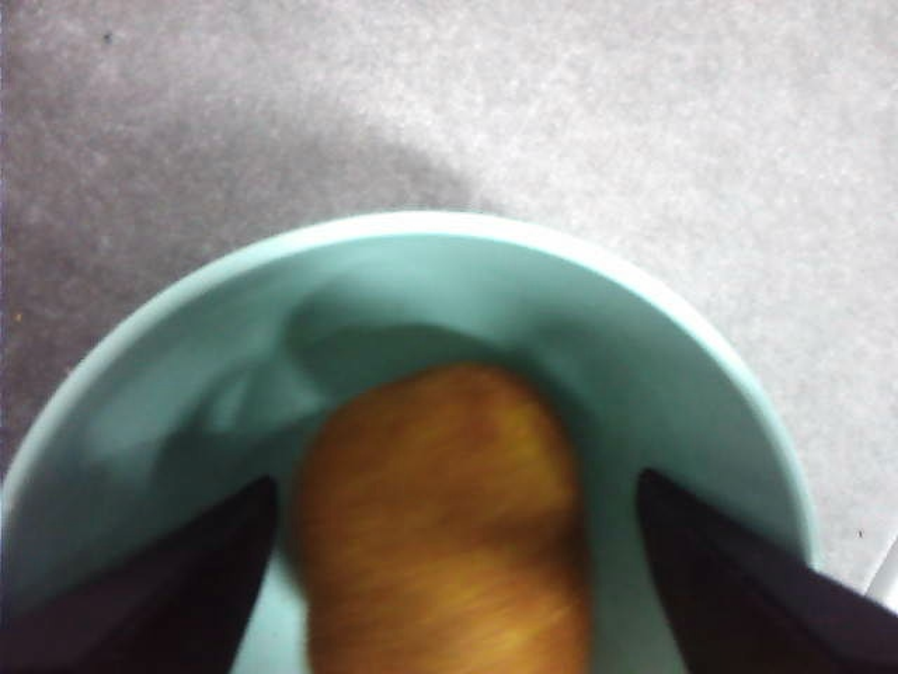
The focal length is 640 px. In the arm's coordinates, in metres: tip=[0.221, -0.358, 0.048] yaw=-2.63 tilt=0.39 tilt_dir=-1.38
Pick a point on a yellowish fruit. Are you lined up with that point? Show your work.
Yellowish fruit: at (446, 521)
Where the gripper would land: (464, 491)
Offset right in the picture ≈ -0.006 m
Offset up in the picture ≈ 0.000 m
Picture right, in the arm's axes = (cos(yaw), sin(yaw)) = (cos(-2.63), sin(-2.63)) = (-0.872, -0.490)
Picture up, in the arm's axes = (-sin(yaw), cos(yaw)) = (0.490, -0.872)
Move = offset right × picture right + offset up × picture up = -0.006 × (-0.872, -0.490) + 0.000 × (0.490, -0.872) = (0.005, 0.003) m
Target = tip + move = (0.221, -0.358) + (0.005, 0.003) = (0.226, -0.355) m
Distance to move = √(0.005² + 0.003²) = 0.006 m
Lined up (within 0.02 m)? 0.006 < 0.02, so yes
